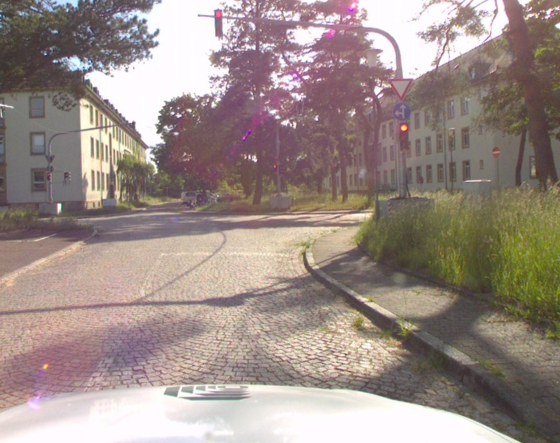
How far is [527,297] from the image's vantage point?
624 centimetres

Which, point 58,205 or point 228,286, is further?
point 58,205

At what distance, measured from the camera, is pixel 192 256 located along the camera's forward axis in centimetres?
1229

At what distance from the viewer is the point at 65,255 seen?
13794 millimetres

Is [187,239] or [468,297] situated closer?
[468,297]

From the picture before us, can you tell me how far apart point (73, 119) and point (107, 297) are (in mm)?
43884

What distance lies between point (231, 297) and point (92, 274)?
3.61m

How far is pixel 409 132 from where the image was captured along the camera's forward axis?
73.0 metres

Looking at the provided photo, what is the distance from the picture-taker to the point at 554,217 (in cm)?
740

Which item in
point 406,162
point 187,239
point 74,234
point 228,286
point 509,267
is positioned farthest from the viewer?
point 406,162

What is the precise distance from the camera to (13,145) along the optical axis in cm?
4560

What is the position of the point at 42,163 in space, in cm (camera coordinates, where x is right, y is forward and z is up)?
(-2281, 4616, 546)

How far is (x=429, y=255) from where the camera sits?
361 inches

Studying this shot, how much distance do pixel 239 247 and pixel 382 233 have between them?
400cm

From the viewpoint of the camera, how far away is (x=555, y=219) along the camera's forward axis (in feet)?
24.1

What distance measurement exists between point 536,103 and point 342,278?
49.4 ft

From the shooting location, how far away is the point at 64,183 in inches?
1834

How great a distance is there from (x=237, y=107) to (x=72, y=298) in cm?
3633

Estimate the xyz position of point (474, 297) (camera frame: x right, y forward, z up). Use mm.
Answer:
(2374, 7062, -924)

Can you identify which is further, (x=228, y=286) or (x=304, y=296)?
(x=228, y=286)

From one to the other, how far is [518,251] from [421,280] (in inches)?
71.3

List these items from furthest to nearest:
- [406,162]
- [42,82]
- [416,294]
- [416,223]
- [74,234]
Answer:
[406,162]
[74,234]
[42,82]
[416,223]
[416,294]

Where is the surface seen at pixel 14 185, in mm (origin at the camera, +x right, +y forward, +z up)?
(-25459, 45822, 3297)
